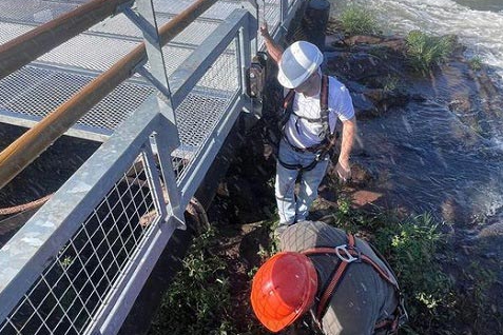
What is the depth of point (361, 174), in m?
4.805
